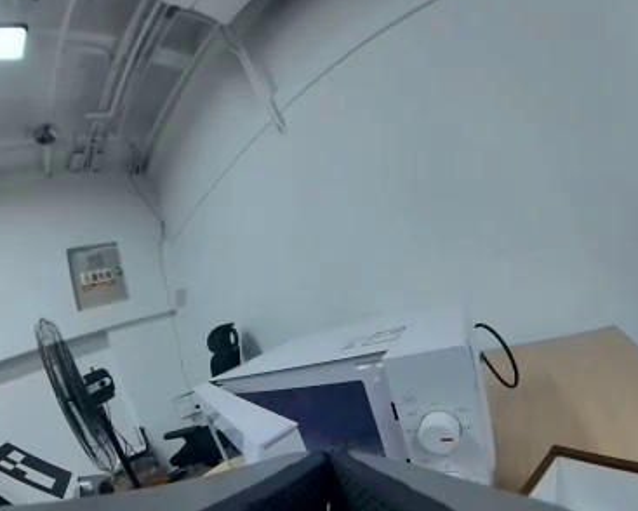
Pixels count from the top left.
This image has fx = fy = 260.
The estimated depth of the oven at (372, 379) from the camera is 28.1 centimetres.
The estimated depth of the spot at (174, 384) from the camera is 215.0 centimetres.
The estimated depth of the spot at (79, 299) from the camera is 185.7 centimetres.
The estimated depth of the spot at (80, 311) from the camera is 182.9 centimetres.
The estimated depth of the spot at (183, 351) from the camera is 243.1 centimetres.
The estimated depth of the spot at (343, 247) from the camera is 128.6 centimetres.
